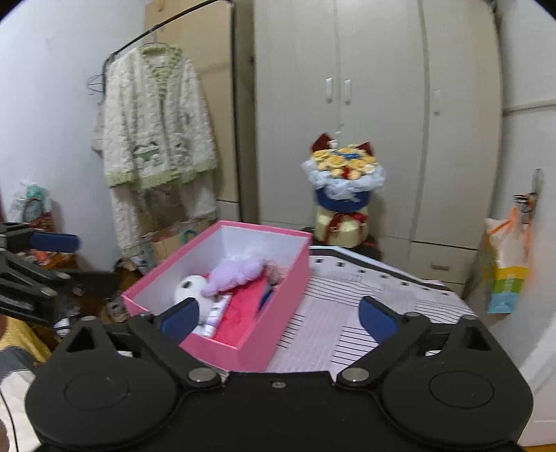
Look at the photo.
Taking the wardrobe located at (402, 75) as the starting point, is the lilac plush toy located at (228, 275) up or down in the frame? down
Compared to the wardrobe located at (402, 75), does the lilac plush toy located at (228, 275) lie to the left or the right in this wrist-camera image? left
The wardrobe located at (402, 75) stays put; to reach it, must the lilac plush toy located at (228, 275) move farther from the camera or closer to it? farther
